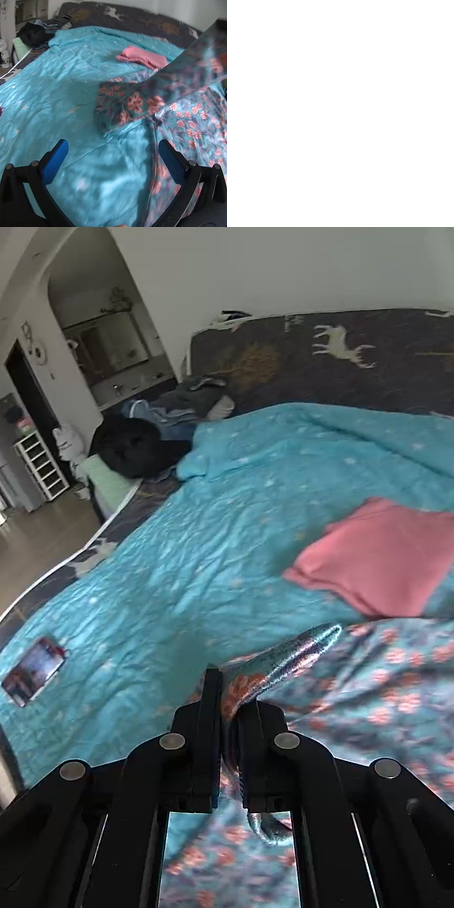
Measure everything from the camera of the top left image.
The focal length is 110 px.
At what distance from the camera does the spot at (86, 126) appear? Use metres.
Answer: 0.178 metres
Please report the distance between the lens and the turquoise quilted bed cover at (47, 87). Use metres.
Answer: 0.339 metres
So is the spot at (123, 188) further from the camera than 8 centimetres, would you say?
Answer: Yes
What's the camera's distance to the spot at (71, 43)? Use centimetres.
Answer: 65.0 centimetres
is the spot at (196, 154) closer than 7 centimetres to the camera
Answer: No
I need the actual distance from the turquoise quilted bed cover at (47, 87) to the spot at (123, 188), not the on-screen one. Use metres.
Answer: 0.394 metres
